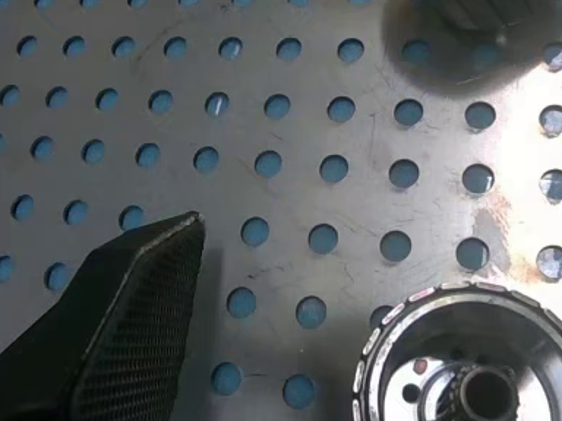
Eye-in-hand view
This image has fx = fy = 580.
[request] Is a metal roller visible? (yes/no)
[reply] yes
